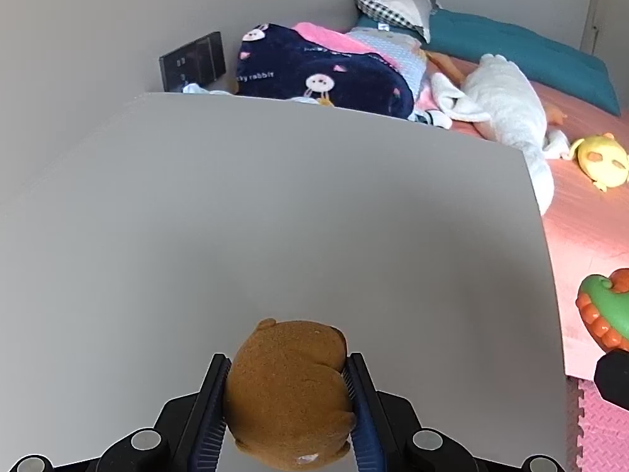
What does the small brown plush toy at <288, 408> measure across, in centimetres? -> 3.3 cm wide.
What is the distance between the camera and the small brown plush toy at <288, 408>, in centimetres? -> The depth is 9.1 cm.
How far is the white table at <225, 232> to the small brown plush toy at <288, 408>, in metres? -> 0.196 m
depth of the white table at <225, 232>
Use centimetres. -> Approximately 27.0 cm.
